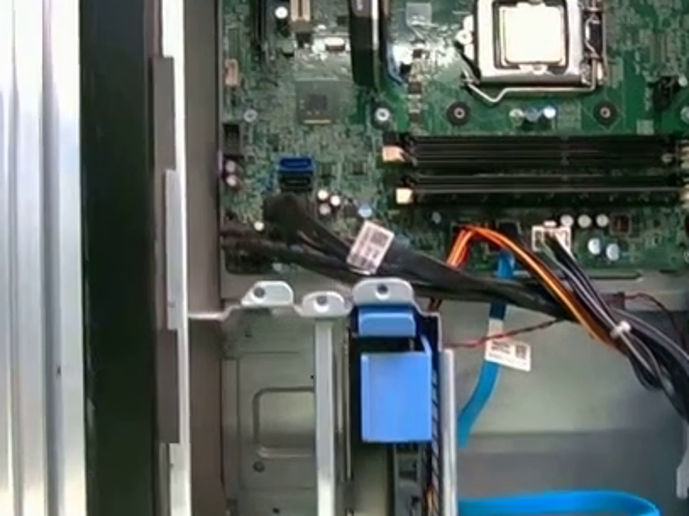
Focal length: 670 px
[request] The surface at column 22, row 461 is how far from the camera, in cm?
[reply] It's roughly 35.5 cm from the lens.
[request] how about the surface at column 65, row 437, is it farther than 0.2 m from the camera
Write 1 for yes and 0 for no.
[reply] 1
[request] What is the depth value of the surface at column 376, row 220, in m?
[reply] Its depth is about 0.340 m.
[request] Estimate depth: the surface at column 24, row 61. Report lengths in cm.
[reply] 37.2 cm from the camera.
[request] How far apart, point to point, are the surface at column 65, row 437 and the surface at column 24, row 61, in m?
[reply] My estimate is 0.201 m.
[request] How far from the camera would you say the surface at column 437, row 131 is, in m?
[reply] 0.343 m from the camera.
